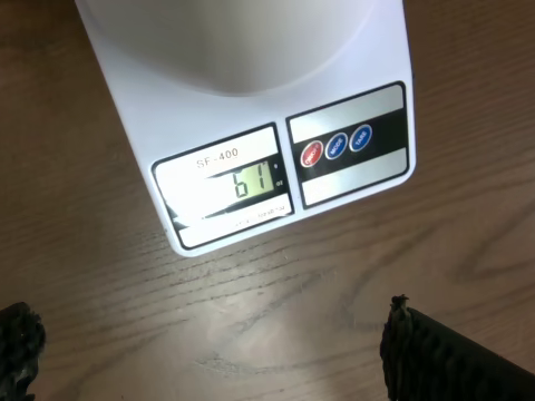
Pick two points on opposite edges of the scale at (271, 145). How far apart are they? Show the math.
True size ≈ 15.8 cm
Edge pixels: (124, 128), (414, 128)
Apparent size = 414 − 124 = 290 px
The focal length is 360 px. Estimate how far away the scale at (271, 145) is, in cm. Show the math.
Depth = focal length × true size ÷ apparent size = 360 × 15.8 ÷ 290 = 19.6 cm
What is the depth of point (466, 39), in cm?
21.2
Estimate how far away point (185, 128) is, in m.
0.180
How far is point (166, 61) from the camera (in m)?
0.159
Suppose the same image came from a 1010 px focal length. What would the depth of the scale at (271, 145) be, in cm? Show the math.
Depth = focal length × true size ÷ apparent size = 1010 × 15.8 ÷ 290 = 55.0 cm
